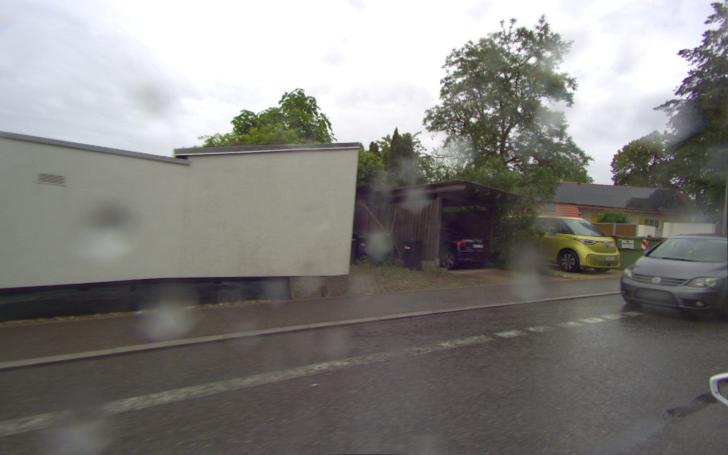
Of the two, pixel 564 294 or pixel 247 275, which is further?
pixel 564 294

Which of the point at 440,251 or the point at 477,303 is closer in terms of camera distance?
the point at 477,303

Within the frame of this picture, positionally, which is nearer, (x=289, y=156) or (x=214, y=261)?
(x=214, y=261)

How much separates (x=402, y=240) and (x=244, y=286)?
596 centimetres

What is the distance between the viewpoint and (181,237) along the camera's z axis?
5965mm

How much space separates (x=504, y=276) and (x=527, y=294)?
2.12 meters

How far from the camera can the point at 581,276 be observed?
11.1m

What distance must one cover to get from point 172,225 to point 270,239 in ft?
5.20

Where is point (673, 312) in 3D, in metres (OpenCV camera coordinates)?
(6.06, 1.56, 7.38)

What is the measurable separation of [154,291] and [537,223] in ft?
36.6

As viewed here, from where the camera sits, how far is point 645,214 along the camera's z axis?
1411 inches

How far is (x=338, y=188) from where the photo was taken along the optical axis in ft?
24.2

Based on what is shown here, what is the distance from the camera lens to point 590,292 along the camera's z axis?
8.96 metres

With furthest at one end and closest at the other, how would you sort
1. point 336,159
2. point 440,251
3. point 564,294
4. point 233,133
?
point 440,251
point 233,133
point 564,294
point 336,159

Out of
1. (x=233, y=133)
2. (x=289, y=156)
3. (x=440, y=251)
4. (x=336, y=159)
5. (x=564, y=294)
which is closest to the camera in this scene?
(x=289, y=156)

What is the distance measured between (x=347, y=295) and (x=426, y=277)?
2791 millimetres

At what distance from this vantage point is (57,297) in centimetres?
513

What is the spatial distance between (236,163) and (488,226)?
9.45m

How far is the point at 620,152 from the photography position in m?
49.5

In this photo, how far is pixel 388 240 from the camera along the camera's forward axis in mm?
11742

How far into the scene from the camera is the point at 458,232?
12.5m

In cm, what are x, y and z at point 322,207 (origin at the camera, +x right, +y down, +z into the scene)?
(-86, -41, 720)

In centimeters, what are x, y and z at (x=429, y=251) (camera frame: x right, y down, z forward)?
(187, 62, 1119)
